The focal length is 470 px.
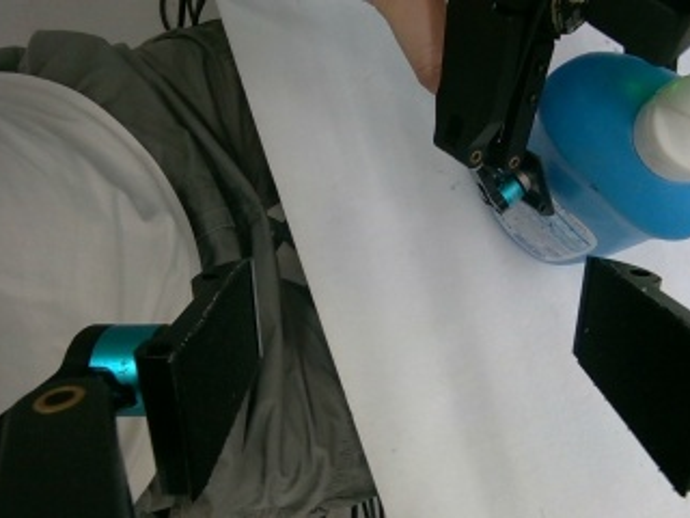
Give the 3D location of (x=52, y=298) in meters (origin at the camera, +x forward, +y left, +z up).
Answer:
(0.253, 0.153, -0.021)

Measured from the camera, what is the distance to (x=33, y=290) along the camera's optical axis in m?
0.25

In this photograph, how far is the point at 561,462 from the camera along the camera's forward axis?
1.026 feet

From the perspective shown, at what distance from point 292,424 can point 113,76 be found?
0.992 ft

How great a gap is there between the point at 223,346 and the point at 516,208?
224 mm

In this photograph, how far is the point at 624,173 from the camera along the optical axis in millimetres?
164

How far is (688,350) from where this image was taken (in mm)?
69

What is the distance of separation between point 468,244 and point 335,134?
0.417 ft

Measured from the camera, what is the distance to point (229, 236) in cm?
37.2

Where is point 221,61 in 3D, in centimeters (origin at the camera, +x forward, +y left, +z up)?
(40.4, 10.5, 16.9)

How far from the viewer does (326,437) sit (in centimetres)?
37.3

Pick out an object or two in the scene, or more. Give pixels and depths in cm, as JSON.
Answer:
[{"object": "blue pump bottle", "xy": [624, 162], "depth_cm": 16.3}, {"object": "white table cover", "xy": [428, 301], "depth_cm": 33.1}]

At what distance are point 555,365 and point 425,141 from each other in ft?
0.60

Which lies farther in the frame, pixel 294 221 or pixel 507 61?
pixel 294 221

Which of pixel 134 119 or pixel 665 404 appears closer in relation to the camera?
pixel 665 404

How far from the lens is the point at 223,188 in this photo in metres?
0.39

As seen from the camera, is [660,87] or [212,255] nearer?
[660,87]

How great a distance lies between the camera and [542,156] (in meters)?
0.20
